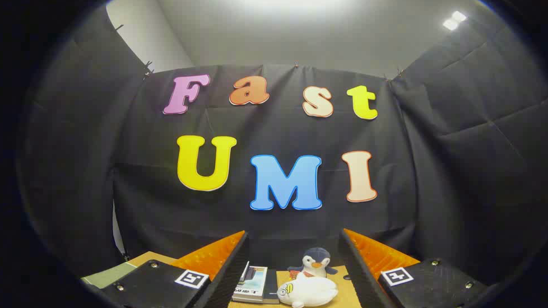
> Report the point-to-point distance between the surface at (203, 41) and the surface at (395, 133).
263.4cm
> So how far is the plush penguin @ (315, 261) from the surface at (287, 257)?
31.4cm
> I need to know which of the plush penguin @ (315, 261) and the surface at (235, 46) is farther from the camera.
the surface at (235, 46)
> Between the surface at (287, 257) and the surface at (344, 41), which is further from where the shot was taken?
the surface at (344, 41)
> I need the actual distance from the surface at (344, 41) to the surface at (255, 96), not the on-screen one.
171.6cm
> distance camera the surface at (395, 133)
90.0cm
